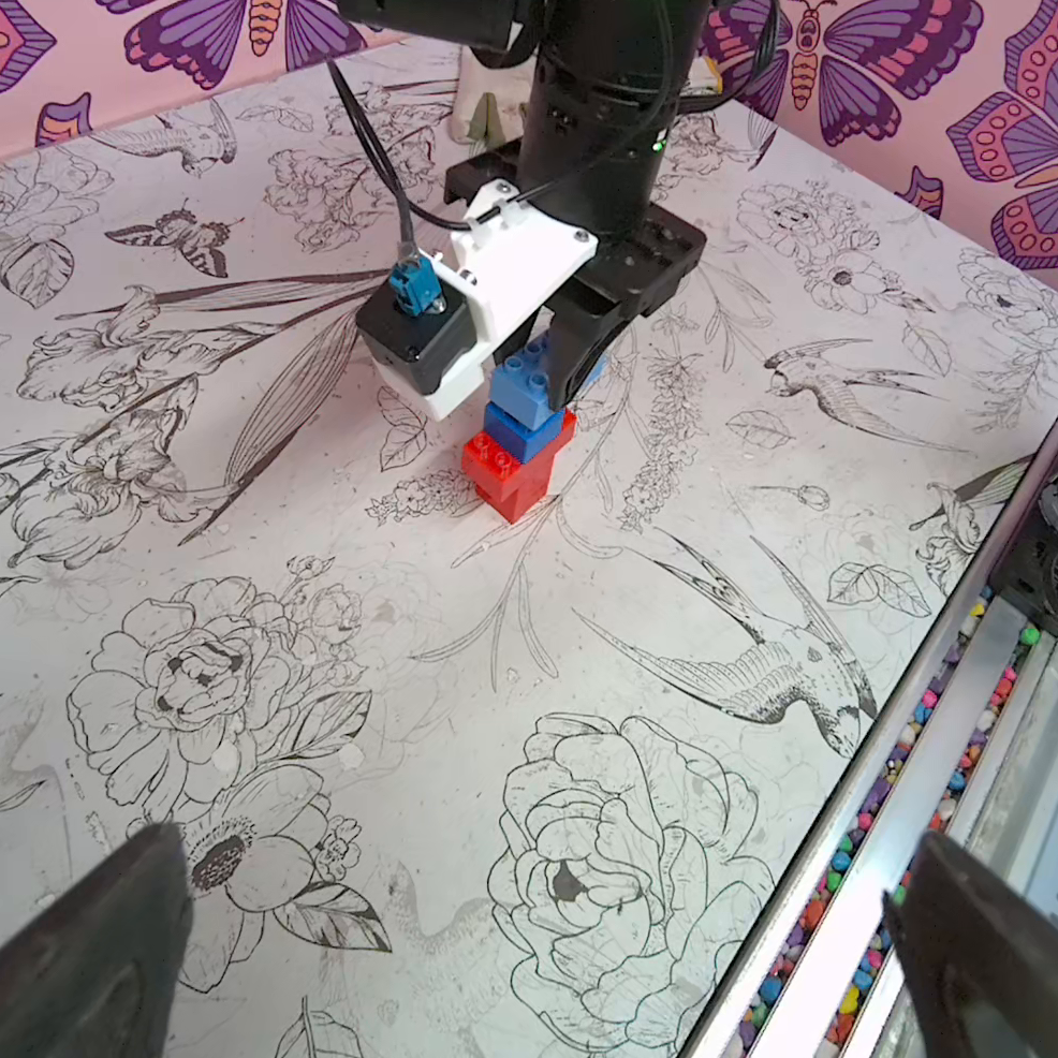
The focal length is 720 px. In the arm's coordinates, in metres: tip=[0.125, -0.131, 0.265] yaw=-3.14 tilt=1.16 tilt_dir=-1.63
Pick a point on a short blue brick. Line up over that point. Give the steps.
Short blue brick: at (519, 440)
Going straight down, the gripper lands at: (459, 1022)
Gap right in the picture ≈ 0.009 m
Gap up in the picture ≈ 0.232 m
Picture right, in the arm's axes = (cos(yaw), sin(yaw)) = (cos(-3.14), sin(-3.14)) = (-1.000, -0.002)
Picture up, in the arm's axes = (-sin(yaw), cos(yaw)) = (0.002, -1.000)
Move = gap right × picture right + gap up × picture up = 0.009 × (-1.000, -0.002) + 0.232 × (0.002, -1.000) = (-0.009, -0.232) m
New position = tip + move = (0.125, -0.131) + (-0.009, -0.232) = (0.116, -0.363) m
Distance to move = √((-0.009)² + (-0.232)²) = 0.232 m
Already lined up (within 0.02 m)? 0.232 ≥ 0.02, so no
